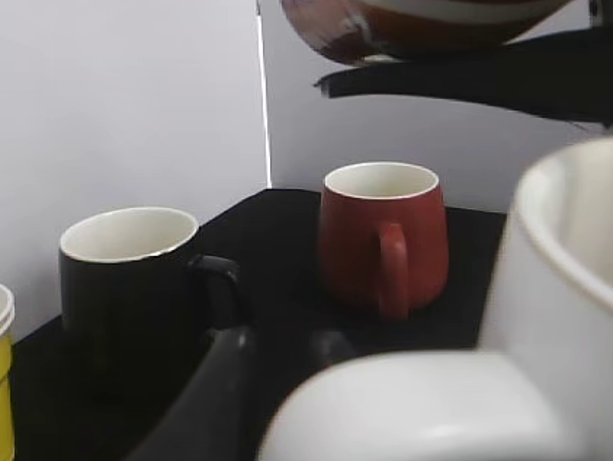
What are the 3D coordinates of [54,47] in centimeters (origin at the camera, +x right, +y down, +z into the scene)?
(-17.4, -12.6, 48.0)

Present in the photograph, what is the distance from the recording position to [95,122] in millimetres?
525

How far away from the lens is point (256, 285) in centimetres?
55.4

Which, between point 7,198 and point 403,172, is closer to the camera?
point 7,198

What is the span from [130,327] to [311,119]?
1.330 feet

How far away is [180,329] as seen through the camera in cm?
41.4

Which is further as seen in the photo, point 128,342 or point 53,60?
point 53,60

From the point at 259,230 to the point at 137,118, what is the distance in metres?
0.157

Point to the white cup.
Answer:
[612, 362]

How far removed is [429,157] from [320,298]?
0.813 feet

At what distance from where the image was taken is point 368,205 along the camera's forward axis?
488 mm

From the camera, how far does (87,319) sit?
0.403 meters

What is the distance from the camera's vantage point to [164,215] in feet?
1.504

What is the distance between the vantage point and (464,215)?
2.237 feet

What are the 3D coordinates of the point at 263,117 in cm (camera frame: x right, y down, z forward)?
(-4.6, -12.3, 76.8)

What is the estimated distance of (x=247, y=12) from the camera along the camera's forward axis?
2.345 ft

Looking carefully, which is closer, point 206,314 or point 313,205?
point 206,314

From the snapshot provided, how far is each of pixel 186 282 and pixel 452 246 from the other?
0.921 feet
